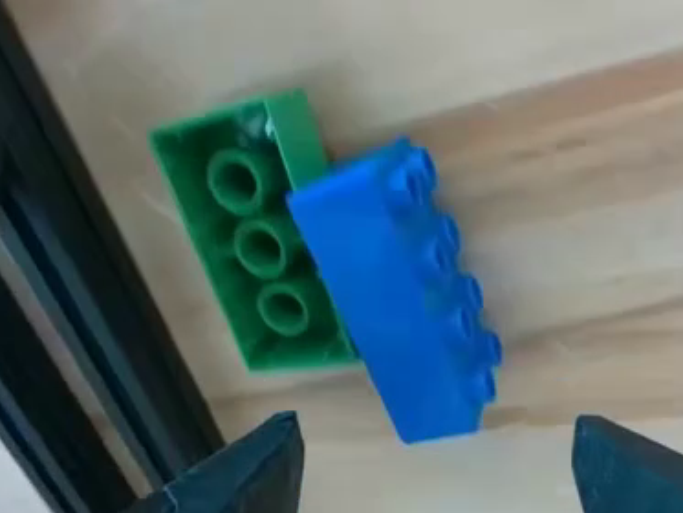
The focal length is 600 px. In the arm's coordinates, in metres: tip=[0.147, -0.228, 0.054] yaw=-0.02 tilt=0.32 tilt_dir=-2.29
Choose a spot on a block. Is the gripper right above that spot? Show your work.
Block: at (383, 240)
Where the gripper would land: (456, 362)
Error right in the picture ≈ -0.016 m
Error up in the picture ≈ 0.027 m
Picture right, in the arm's axes = (cos(yaw), sin(yaw)) = (cos(-0.02), sin(-0.02)) = (1.000, -0.020)
Picture up, in the arm's axes = (-sin(yaw), cos(yaw)) = (0.020, 1.000)
Move = error right × picture right + error up × picture up = -0.016 × (1.000, -0.020) + 0.027 × (0.020, 1.000) = (-0.015, 0.027) m
New position = tip + move = (0.147, -0.228) + (-0.015, 0.027) = (0.132, -0.201) m
Distance to move = √((-0.015)² + 0.027²) = 0.031 m
Lined up (within 0.02 m)? 0.031 ≥ 0.02, so no
